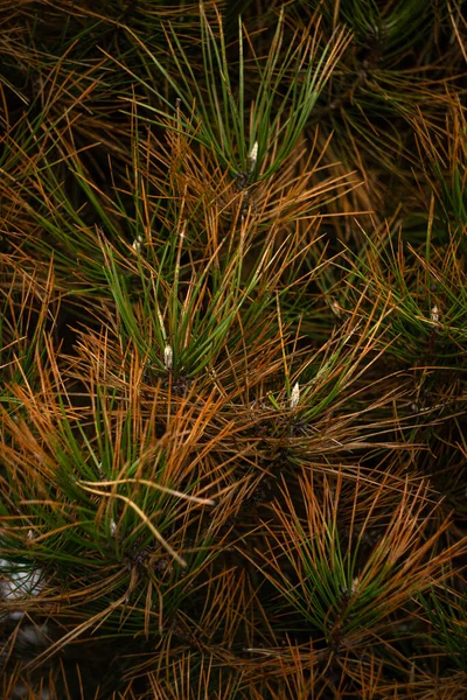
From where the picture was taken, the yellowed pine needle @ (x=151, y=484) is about 94.4 centimetres away.
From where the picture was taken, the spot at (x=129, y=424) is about 106.2 centimetres away.
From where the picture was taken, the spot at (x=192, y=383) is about 114.5 centimetres away.
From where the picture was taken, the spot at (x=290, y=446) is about 116.5 centimetres away.
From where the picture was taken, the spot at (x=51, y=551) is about 110.0 centimetres away.
